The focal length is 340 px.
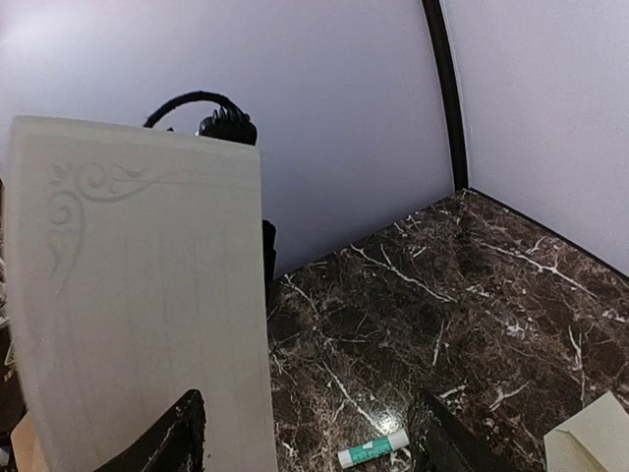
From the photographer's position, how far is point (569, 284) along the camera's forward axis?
1.497ft

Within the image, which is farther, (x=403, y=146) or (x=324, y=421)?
(x=403, y=146)

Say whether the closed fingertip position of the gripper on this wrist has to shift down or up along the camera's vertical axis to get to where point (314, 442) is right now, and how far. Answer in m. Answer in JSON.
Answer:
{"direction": "down", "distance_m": 0.228}

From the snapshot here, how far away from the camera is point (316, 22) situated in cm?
57.4

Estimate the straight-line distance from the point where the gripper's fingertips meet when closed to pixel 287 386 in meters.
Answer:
0.439

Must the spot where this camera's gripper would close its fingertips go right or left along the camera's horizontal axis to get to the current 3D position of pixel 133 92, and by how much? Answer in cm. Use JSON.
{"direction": "left", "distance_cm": 31.6}

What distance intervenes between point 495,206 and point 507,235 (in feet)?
0.389

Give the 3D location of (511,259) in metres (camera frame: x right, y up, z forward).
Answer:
(0.391, -0.042, 0.558)

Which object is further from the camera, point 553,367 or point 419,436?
point 553,367

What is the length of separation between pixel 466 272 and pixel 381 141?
348 millimetres

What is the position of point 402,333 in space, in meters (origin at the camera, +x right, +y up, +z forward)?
(0.156, -0.156, 0.512)

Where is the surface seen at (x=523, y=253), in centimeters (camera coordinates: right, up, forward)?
(41.9, -3.2, 55.6)

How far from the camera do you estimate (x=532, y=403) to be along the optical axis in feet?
1.099

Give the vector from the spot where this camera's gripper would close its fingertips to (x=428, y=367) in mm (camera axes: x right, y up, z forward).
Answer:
(178, -138, 352)

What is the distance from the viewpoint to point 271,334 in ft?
1.964

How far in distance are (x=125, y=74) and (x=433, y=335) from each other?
0.695 m

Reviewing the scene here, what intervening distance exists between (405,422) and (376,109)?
2.002 feet

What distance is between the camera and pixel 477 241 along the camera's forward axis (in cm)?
63.0

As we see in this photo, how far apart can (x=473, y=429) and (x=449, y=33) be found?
30.81 inches

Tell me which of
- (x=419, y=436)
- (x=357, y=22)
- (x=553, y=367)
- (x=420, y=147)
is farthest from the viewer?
(x=420, y=147)

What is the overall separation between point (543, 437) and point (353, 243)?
21.82 inches

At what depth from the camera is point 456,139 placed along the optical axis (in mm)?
779

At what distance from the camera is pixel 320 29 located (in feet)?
1.912

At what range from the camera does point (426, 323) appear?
1.684 feet

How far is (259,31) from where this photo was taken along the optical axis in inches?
21.70

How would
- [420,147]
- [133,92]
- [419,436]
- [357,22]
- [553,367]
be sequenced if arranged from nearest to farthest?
[419,436], [553,367], [133,92], [357,22], [420,147]

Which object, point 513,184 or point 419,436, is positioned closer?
point 419,436
